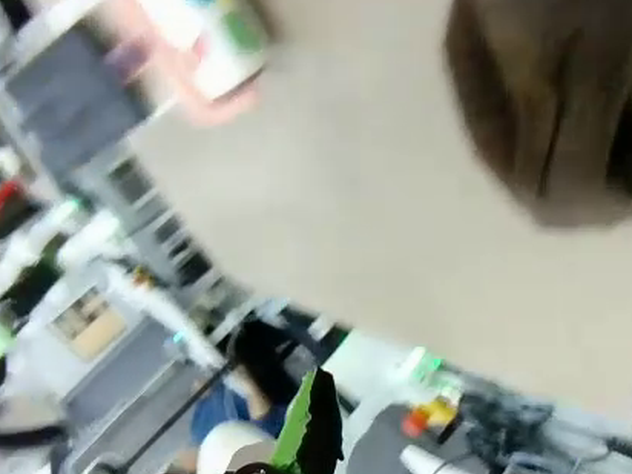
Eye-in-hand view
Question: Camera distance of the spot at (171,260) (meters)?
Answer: 2.09 m.

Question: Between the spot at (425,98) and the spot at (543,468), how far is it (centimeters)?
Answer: 80 cm.

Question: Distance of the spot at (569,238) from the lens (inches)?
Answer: 11 in.

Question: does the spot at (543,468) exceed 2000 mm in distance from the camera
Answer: Nope.

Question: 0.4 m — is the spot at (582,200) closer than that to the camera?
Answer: Yep.

